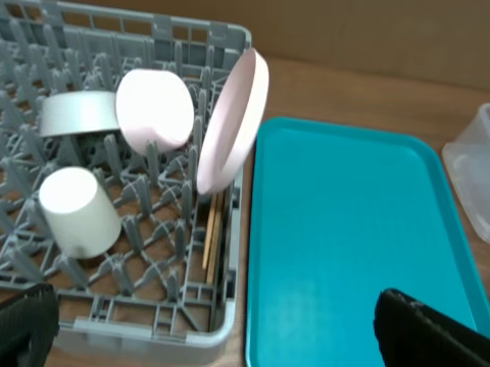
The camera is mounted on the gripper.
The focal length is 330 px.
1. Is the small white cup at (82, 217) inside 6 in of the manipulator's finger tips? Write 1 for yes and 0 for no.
0
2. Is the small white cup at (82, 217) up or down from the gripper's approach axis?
down
